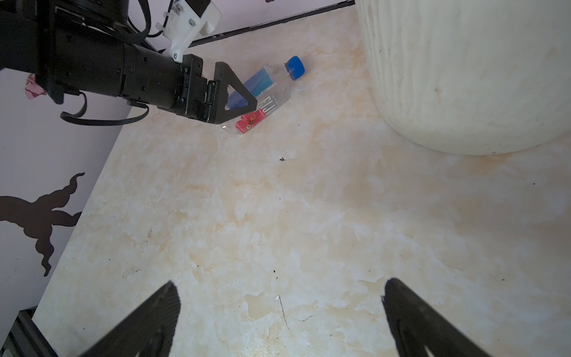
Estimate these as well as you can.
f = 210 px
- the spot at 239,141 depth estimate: 389 mm
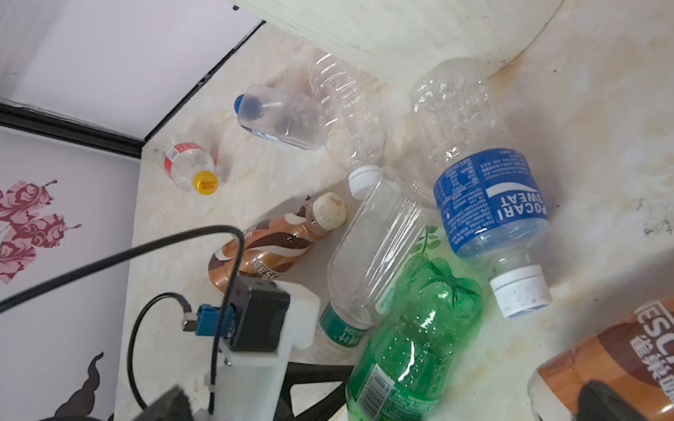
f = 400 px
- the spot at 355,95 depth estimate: 426 mm
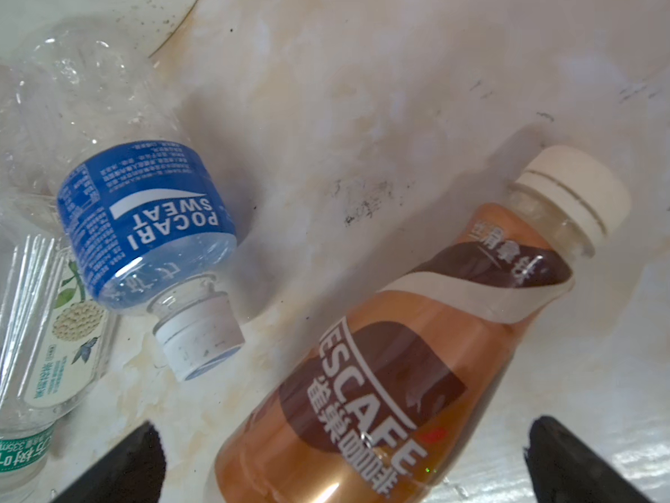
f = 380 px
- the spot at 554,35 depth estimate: 142 mm
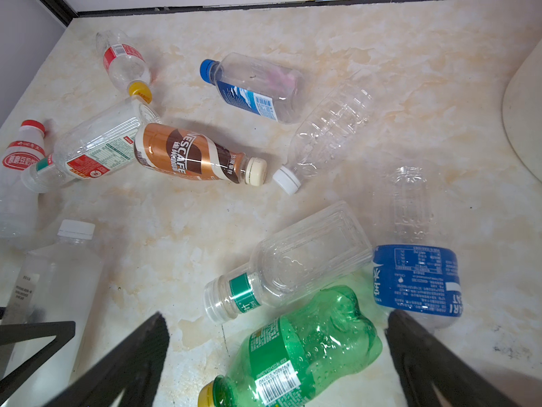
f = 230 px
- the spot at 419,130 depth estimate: 269 mm
